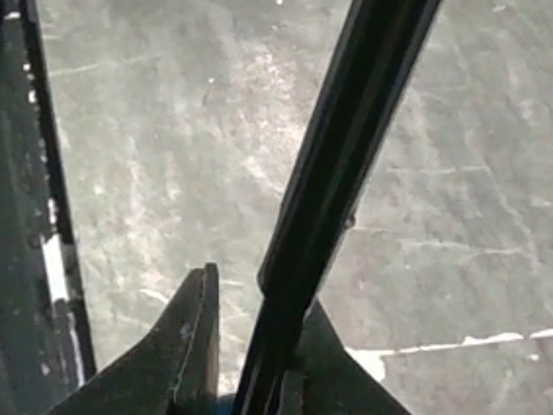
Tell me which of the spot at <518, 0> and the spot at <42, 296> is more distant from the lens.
Looks like the spot at <42, 296>.

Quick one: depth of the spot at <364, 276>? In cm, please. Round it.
About 34 centimeters from the camera.

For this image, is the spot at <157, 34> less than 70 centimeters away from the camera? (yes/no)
Yes.

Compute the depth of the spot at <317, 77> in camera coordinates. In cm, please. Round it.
It's 34 centimeters away.

